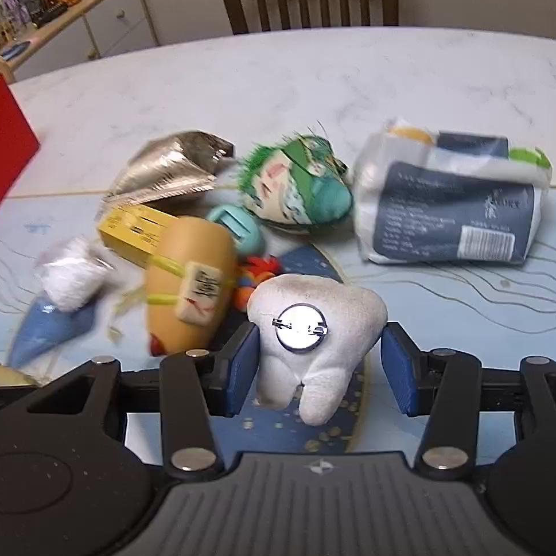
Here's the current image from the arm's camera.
**Question:** Seen from the camera, does the white tooth-shaped plush at [354, 312] appear closer or farther than the foil packet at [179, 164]?
**Answer:** Closer.

**Question:** Horizontal position check: is the white tooth-shaped plush at [354, 312] right or left of the foil packet in the image?
**Answer:** Right.

**Question:** Would a robot that picked up the white tooth-shaped plush at [354, 312] and carried it to the green plush at [290, 182] need to move it farther from the camera or closer to the camera?
**Answer:** Farther.

**Question:** If the robot picked up the green plush at [290, 182], which horizontal direction would it need to carry it to reach the foil packet?
**Answer:** Left.

**Question:** In this gripper camera view, is the white tooth-shaped plush at [354, 312] narrow enough to fit between fingers that open to 0.08 m?
**Answer:** Yes.

**Question:** From the white tooth-shaped plush at [354, 312], which vertical direction in the image leads to the foil packet? Say up or down.
**Answer:** Up.

